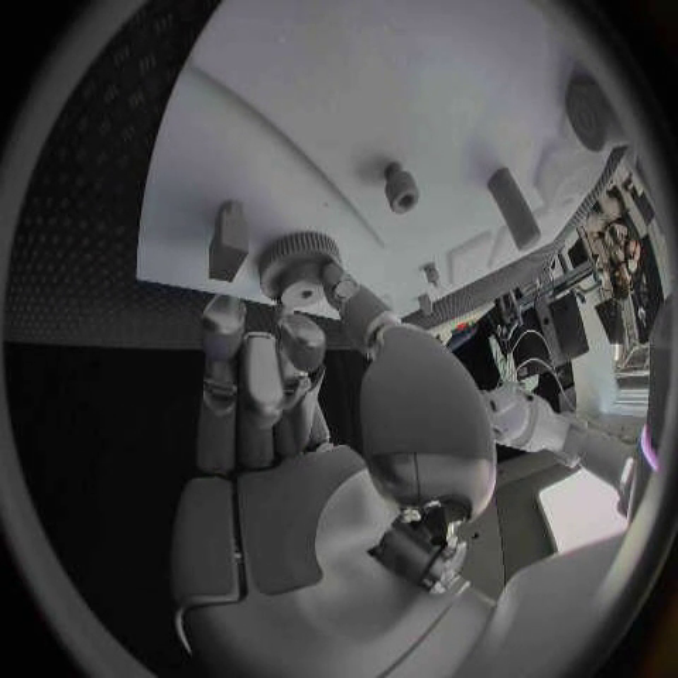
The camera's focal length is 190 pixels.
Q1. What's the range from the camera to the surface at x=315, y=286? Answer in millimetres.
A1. 127 millimetres.

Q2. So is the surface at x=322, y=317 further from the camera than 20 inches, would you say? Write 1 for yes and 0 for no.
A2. 0

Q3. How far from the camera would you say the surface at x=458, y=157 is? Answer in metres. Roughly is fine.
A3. 0.06 metres.

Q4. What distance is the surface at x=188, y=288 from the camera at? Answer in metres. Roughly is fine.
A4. 0.12 metres.

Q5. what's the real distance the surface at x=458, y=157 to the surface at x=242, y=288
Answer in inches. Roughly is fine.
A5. 6 inches.

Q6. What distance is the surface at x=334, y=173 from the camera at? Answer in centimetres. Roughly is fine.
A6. 6 centimetres.

